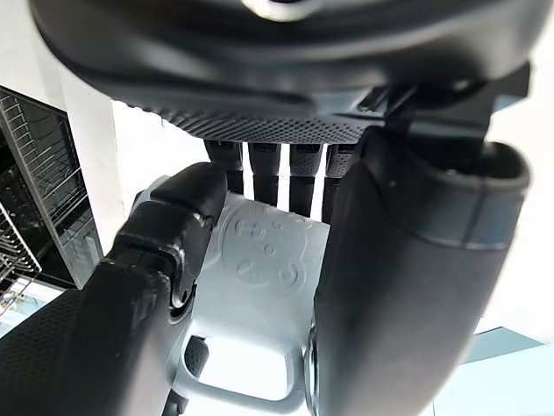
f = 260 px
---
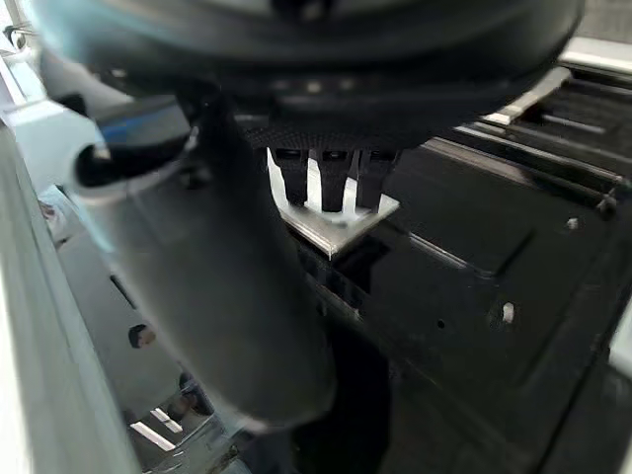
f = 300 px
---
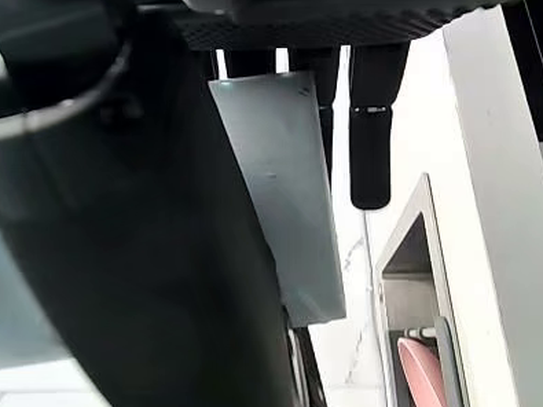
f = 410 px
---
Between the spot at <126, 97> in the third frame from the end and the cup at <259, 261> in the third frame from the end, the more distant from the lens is the cup at <259, 261> in the third frame from the end.
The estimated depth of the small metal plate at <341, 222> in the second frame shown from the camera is 0.205 meters.
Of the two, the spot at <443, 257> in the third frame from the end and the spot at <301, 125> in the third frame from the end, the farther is the spot at <301, 125> in the third frame from the end.
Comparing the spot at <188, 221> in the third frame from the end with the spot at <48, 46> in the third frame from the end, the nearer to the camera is the spot at <48, 46> in the third frame from the end.
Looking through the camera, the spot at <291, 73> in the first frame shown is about 0.047 meters away.
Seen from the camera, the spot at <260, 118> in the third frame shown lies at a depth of 0.096 meters.
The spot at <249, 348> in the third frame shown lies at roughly 0.068 meters from the camera.
